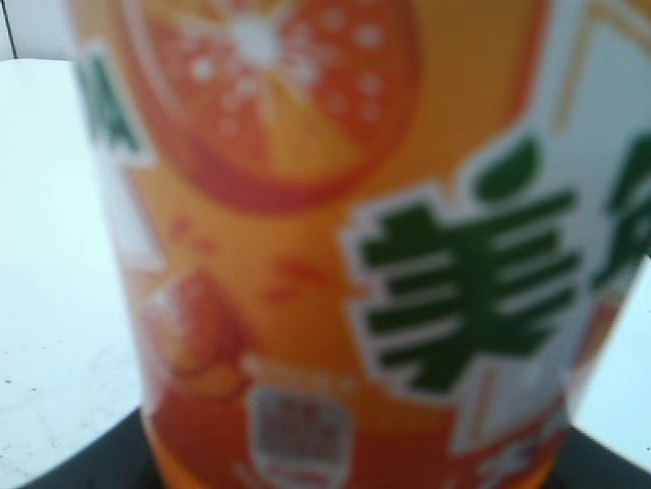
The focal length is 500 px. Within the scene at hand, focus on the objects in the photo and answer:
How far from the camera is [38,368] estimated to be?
0.217 m

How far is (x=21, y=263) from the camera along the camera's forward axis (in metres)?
0.276

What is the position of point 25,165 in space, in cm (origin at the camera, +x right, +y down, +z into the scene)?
(-22.2, -4.6, 37.4)

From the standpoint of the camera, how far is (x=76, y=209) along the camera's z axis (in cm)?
32.6

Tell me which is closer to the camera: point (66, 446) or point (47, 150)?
point (66, 446)

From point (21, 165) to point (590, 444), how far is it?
1.332 ft

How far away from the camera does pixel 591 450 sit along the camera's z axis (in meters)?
0.074

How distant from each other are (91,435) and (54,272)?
0.113 m

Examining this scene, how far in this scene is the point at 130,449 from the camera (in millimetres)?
76

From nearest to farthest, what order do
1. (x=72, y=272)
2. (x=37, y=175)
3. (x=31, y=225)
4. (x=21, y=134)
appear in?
(x=72, y=272), (x=31, y=225), (x=37, y=175), (x=21, y=134)

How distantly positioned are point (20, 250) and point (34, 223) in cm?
2.9

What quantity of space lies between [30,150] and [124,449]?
390mm

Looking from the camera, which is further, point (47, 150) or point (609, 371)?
point (47, 150)

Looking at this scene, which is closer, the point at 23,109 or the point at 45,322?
the point at 45,322

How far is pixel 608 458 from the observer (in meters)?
0.072

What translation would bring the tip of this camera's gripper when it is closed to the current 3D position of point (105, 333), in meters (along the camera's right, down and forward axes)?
(-0.106, 0.014, 0.116)

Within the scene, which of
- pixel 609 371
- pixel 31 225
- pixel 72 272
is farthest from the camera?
pixel 31 225

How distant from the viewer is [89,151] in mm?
403

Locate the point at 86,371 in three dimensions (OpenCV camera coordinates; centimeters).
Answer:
(-10.2, 6.1, 21.7)

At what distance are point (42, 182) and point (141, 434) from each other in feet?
1.077

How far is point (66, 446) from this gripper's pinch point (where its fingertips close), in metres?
0.127

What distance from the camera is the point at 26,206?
326 millimetres

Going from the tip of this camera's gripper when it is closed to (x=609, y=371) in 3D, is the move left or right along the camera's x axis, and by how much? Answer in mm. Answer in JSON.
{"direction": "right", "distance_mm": 126}

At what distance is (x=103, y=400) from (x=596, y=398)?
0.206 meters

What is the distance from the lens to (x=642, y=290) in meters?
0.280

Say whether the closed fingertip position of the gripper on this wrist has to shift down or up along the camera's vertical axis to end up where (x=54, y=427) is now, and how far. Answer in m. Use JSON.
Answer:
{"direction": "down", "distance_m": 0.041}

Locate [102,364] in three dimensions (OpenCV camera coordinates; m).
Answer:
(-0.097, 0.059, 0.220)
